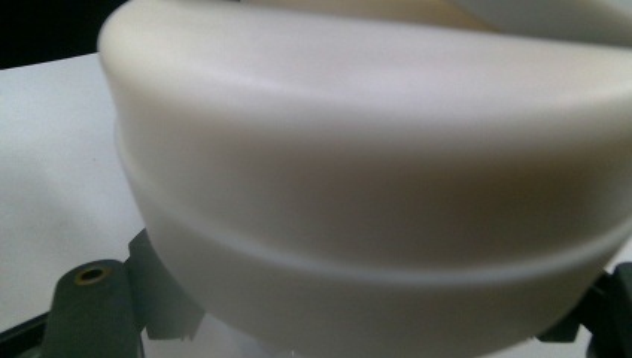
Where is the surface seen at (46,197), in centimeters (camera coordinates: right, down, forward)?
(-15.3, 1.1, 18.3)

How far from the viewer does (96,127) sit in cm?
24.1

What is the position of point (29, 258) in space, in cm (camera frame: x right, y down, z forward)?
(-13.4, 3.7, 15.0)

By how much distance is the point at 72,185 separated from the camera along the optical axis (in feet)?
0.62

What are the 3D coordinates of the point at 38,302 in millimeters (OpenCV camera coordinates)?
(-116, 51, 134)

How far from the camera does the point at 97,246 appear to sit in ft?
0.51

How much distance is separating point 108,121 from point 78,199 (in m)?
0.09

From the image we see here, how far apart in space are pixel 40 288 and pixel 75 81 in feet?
0.80

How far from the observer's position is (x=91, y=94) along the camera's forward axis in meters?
0.28

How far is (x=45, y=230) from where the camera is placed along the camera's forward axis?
0.537ft

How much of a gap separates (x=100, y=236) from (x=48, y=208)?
0.04m

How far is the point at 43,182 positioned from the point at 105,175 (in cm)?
3.4

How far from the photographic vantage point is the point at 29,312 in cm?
13.1

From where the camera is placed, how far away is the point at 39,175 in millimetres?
197

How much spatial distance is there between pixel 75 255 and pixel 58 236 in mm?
19

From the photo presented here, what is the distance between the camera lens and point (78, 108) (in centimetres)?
26.4

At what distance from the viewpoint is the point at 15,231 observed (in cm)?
16.3
